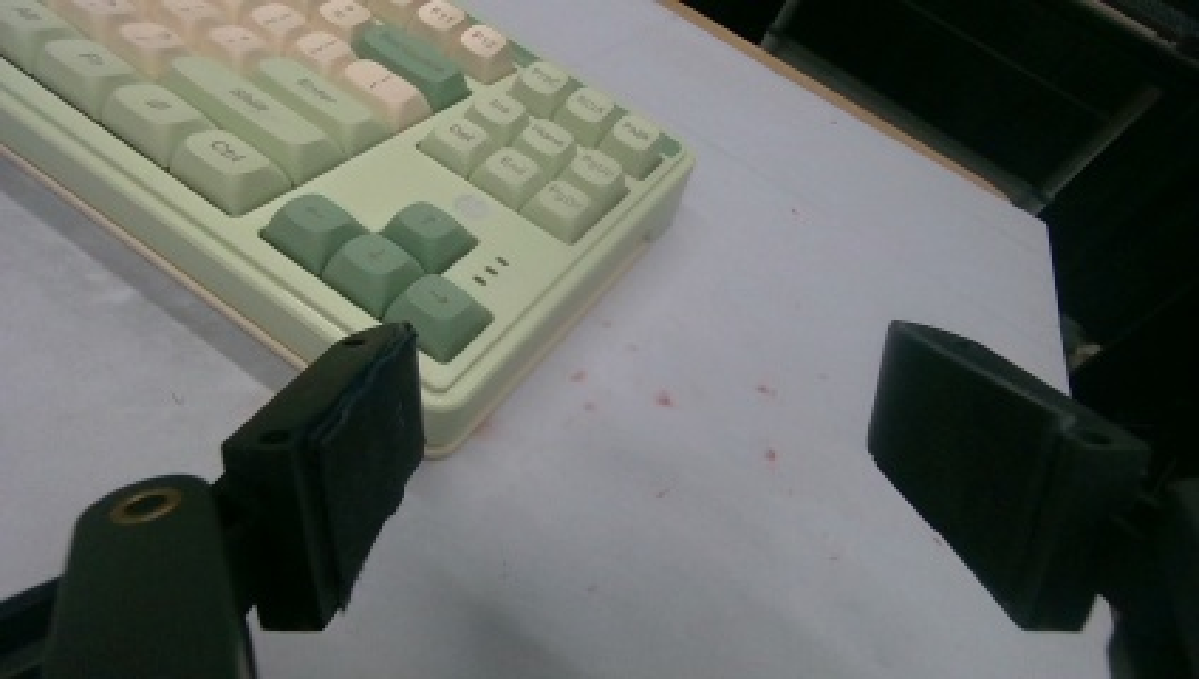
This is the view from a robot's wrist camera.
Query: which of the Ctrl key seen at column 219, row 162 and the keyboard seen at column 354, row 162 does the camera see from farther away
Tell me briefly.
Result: Looks like the keyboard.
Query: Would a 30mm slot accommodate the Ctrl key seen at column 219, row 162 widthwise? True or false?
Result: True.
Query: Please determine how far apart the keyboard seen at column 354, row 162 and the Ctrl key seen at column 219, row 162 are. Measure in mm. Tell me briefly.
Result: Around 34mm.
